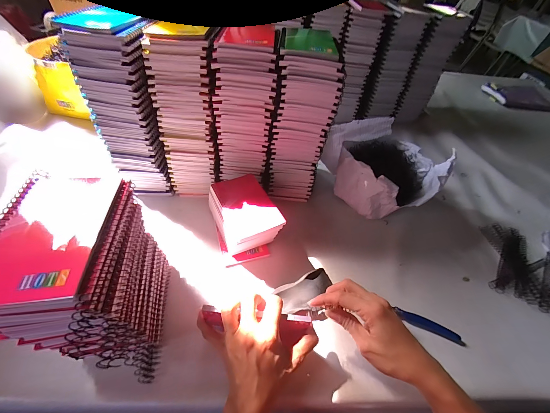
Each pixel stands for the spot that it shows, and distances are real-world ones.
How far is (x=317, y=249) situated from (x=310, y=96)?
0.261m

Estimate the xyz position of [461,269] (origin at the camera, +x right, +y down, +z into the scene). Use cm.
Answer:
(33.6, 11.5, 44.3)

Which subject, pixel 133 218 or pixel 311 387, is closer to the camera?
pixel 133 218

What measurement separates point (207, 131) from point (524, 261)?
2.031 feet

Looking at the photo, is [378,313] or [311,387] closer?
[378,313]

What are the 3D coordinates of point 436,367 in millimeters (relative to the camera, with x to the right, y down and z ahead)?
(167, 166, 253)

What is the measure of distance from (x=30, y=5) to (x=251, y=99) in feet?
4.470

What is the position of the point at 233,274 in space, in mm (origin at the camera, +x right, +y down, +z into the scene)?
(-70, 114, 410)

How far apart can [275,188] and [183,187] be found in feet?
0.626

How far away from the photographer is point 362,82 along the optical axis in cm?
69.3

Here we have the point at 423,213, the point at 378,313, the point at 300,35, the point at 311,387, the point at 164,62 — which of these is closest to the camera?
the point at 378,313

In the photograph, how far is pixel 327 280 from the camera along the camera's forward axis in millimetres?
408

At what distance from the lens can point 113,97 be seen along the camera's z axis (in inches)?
14.77

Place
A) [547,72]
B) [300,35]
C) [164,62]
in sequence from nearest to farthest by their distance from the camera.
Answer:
1. [164,62]
2. [300,35]
3. [547,72]

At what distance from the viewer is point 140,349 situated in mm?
273

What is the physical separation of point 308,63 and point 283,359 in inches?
14.87

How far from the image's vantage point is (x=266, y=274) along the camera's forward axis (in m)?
0.415

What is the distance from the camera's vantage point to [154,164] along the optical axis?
1.486 ft

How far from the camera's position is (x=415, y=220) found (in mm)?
518

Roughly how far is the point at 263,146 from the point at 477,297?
0.447m

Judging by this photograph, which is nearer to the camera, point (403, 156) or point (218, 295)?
point (218, 295)

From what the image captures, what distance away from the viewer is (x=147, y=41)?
333 millimetres

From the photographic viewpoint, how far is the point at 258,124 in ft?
1.327
